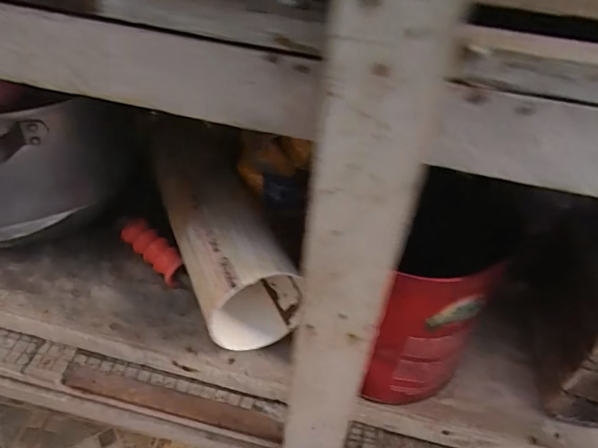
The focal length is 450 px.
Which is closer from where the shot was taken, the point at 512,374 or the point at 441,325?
the point at 441,325

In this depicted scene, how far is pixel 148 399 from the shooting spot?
0.423 m

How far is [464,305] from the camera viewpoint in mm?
319

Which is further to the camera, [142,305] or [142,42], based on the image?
[142,305]

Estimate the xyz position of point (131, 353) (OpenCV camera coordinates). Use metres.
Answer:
(-0.160, 0.123, 0.433)

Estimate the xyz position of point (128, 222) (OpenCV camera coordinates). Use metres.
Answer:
(-0.189, -0.001, 0.504)

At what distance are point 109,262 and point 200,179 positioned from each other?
134mm

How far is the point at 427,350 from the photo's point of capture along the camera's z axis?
35.0 centimetres

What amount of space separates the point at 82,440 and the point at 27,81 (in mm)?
1497

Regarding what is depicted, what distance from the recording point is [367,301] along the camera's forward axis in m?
0.246

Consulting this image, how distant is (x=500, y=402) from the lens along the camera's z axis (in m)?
0.421

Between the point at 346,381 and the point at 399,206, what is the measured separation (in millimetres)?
146

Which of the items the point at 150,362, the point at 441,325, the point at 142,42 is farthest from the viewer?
the point at 150,362

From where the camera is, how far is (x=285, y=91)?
202mm

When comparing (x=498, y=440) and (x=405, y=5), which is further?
(x=498, y=440)

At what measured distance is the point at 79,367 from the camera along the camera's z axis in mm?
443

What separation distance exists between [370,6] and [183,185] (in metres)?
0.353

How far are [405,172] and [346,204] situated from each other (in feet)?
0.103

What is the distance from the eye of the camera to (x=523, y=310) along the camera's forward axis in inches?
19.01

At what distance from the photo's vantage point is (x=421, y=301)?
314 mm

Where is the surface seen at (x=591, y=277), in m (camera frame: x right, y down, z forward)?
(0.297, 0.054, 0.460)

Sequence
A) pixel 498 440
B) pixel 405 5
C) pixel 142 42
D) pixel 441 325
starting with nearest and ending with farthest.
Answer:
pixel 405 5, pixel 142 42, pixel 441 325, pixel 498 440

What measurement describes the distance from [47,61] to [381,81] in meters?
0.164
